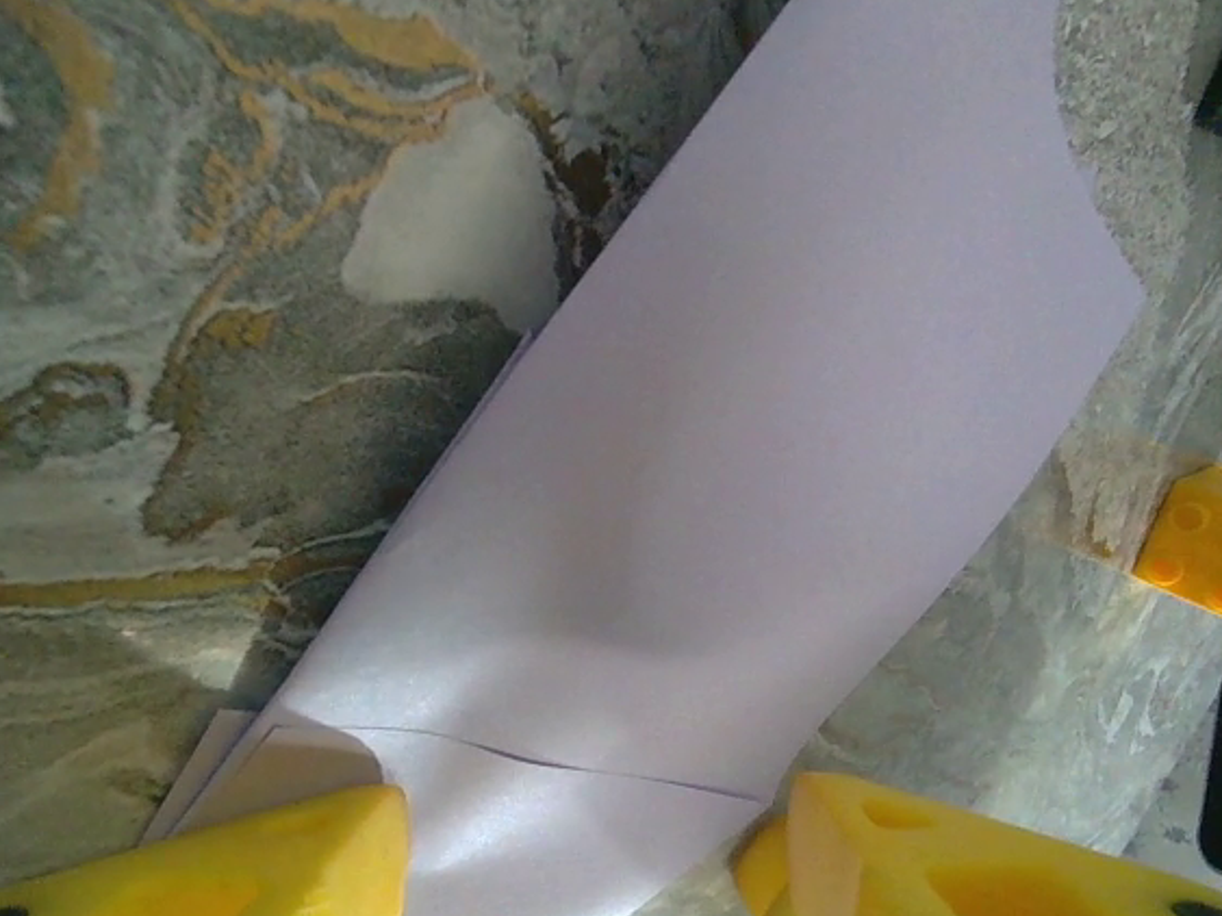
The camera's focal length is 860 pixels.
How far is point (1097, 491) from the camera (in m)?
0.200
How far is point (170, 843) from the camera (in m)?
0.075
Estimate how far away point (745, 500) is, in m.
0.104
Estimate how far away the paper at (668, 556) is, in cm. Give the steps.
True size: about 13.4 cm
Edges: (408, 897), (1052, 55)
Apparent size = sqrt((1052 - 408)^2 + (897 - 55)^2) = 1060 px
Depth = focal length * true size / apparent size = 860 * 13.4 / 1060 = 10.9 cm
